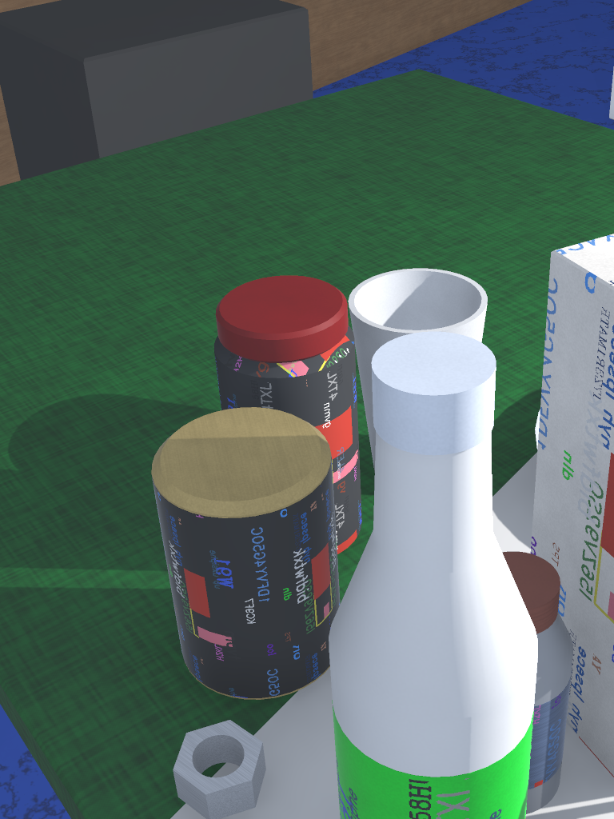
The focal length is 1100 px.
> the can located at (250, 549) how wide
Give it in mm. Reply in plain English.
I'd put it at 72 mm.
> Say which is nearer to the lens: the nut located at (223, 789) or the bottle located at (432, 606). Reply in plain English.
The bottle sits closer.
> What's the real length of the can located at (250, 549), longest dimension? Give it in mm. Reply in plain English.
Roughly 126 mm.
